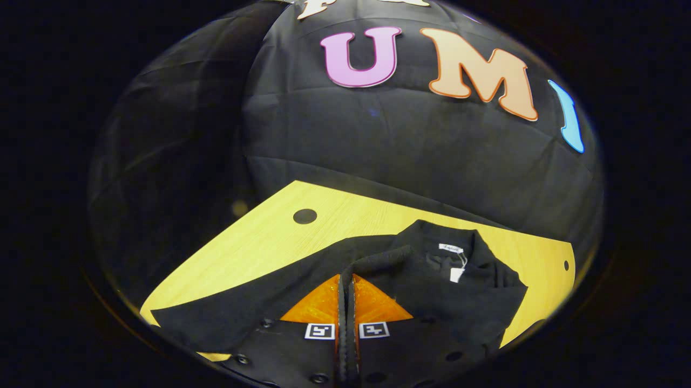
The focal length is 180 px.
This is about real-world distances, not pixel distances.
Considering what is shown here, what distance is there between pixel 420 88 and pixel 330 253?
1.776 feet

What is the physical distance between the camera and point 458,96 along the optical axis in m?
0.311

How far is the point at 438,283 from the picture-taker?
0.711ft

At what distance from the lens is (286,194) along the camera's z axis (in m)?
0.440

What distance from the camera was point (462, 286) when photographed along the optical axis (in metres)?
0.204

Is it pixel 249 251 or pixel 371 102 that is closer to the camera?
pixel 249 251

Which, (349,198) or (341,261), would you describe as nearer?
(341,261)

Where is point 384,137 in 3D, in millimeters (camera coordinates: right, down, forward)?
(129, -254, 486)

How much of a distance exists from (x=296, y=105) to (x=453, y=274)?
735 mm

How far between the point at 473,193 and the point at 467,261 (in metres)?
0.306

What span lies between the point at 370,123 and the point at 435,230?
39.4 cm

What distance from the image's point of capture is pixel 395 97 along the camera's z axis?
0.402 meters

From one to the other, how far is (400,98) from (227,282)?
0.637 metres

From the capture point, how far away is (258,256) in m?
0.268

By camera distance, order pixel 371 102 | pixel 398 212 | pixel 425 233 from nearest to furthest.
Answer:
pixel 425 233 → pixel 398 212 → pixel 371 102

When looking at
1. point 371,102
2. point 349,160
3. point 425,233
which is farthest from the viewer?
point 349,160

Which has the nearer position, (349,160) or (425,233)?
(425,233)

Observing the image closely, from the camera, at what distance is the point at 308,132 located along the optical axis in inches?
23.20

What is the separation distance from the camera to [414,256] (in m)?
0.258

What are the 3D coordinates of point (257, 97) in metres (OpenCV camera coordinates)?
(-0.377, -0.574, 0.573)

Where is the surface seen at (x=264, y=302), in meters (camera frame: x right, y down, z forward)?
(-0.105, 0.141, 0.192)

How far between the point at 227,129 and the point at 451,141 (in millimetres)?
903

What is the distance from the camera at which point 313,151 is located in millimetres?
623
